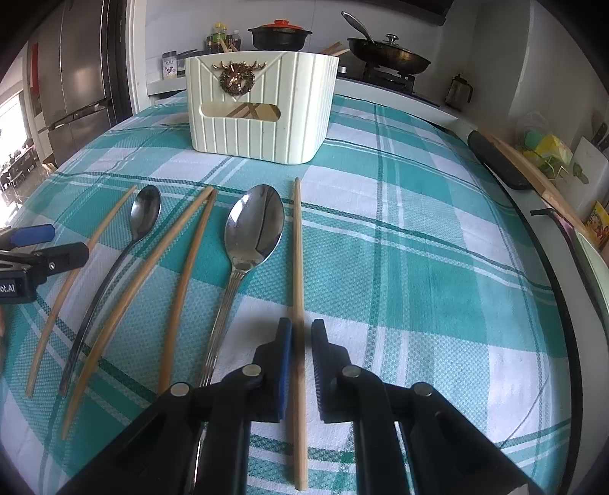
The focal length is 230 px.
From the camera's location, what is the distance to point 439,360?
119 mm

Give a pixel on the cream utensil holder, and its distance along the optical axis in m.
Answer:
(259, 110), 0.201 m

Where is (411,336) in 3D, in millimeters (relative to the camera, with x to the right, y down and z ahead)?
(69, 46, 130)

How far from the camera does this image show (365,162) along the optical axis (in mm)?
265

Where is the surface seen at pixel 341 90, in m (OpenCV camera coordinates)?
(0.115, -0.475, 0.510)

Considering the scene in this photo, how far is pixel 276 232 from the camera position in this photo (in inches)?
6.18

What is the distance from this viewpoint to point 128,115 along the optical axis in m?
0.553

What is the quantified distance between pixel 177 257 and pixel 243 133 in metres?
0.155

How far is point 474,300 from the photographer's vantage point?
0.490 feet

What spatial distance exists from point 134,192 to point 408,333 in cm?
27.8

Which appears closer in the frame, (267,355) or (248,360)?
(267,355)

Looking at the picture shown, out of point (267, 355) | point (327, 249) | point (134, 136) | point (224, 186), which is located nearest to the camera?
point (267, 355)

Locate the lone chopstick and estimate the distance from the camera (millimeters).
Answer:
(299,267), 151 millimeters

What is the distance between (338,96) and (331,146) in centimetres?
37.3

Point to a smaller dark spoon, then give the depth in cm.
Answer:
(143, 213), 15.7 cm

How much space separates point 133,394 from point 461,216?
33.2 cm

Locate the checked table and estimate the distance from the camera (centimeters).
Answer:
(438, 267), 16.8 centimeters

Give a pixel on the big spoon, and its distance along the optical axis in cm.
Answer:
(253,232), 15.4 cm

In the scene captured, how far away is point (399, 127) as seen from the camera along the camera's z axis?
1.340 feet

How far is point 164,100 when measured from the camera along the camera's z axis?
19.15 inches

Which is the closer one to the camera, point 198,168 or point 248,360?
point 248,360

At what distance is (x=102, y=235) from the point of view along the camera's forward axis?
15.5 centimetres
